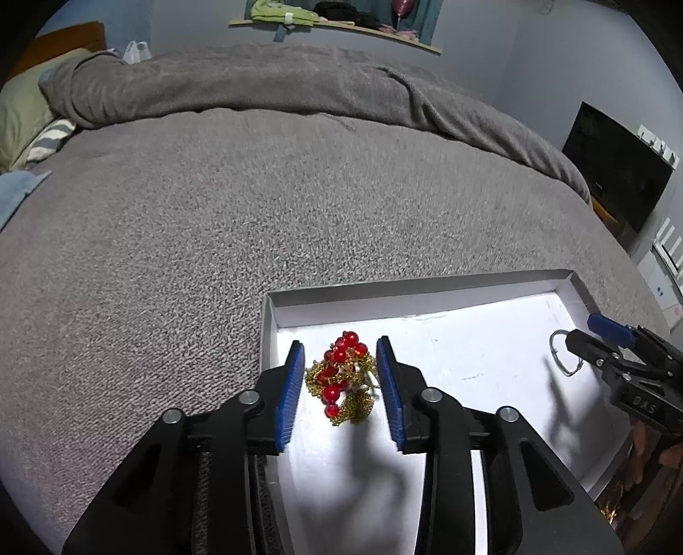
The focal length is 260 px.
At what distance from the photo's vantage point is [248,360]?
0.470ft

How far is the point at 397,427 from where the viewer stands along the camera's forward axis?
66 millimetres

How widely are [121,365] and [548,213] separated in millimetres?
610

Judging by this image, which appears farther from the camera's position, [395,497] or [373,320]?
[373,320]

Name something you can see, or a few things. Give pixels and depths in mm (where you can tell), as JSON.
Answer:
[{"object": "dark screen", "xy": [618, 167]}, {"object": "shallow white box", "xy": [477, 284], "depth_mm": 174}, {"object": "bangle", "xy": [563, 353]}]

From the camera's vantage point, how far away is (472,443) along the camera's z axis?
0.201 feet

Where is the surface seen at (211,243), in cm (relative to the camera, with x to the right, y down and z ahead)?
(-10.6, -3.1, 19.6)

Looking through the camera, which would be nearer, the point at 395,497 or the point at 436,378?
the point at 395,497

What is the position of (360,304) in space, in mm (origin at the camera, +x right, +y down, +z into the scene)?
(12, 14, 160)

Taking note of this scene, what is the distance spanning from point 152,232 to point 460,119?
0.635 m

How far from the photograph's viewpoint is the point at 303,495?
0.099m

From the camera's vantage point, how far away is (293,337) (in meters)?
0.158

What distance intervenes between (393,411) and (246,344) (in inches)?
4.14

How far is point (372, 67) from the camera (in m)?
0.512

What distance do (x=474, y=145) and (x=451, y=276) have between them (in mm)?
543

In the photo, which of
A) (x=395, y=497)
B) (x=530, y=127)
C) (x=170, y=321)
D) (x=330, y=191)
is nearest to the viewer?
(x=395, y=497)

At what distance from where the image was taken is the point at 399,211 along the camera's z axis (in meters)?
0.265

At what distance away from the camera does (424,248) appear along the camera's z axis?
23.3cm
